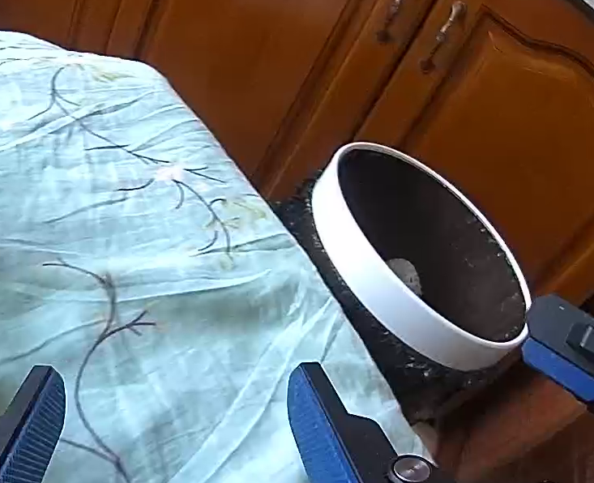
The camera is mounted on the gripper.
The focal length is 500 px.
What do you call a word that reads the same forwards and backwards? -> A palindrome
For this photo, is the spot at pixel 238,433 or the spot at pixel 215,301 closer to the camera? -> The spot at pixel 238,433
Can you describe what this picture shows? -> Blue and black gripper fingers are over a pale floral cloth, with an open dark bin with a white rim beside it and wooden cabinets behind.
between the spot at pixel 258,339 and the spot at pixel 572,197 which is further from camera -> The spot at pixel 572,197
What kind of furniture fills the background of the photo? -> Brown wooden cabinets with raised panels and metal handles fill the background.
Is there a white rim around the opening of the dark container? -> Yes, the dark container has a white rim.
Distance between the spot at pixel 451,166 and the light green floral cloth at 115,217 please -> About 557 mm
